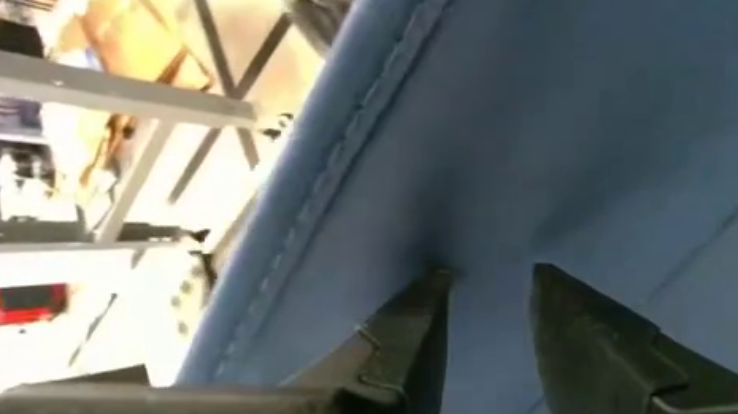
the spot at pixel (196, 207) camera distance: 203.8cm
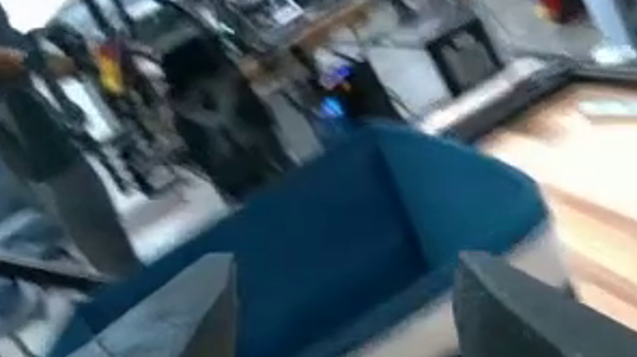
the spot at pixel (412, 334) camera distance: 27.3cm
